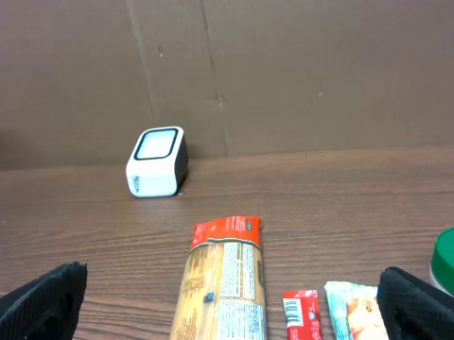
Question: If this were one lens of a stereo pair, which would show the smaller disparity between left and right images: the thin red bar at column 303, row 314 or the white scanner at column 158, row 161?
Answer: the white scanner

Question: A vertical line starts at the photo's centre and slides sideways. To reach a side edge without ever crossing the white scanner at column 158, row 161, which way should it slide, right or left?
Answer: right

Question: If a robot used the white scanner at column 158, row 161's position as its estimate of where the thin red bar at column 303, row 314 is, which way would that estimate be off in the image, right or left?
Answer: left

Question: Suppose this photo were printed on window glass so it reads correctly from indoors. Seen from outdoors, is the thin red bar at column 303, row 314 to the right or left of the long pasta packet at column 223, row 282?
Answer: left

Question: If the white scanner at column 158, row 161 gets picked up only if it is not farther from the camera than the teal-and-orange packet at column 356, row 310, does the white scanner at column 158, row 161 get picked up?
Answer: no

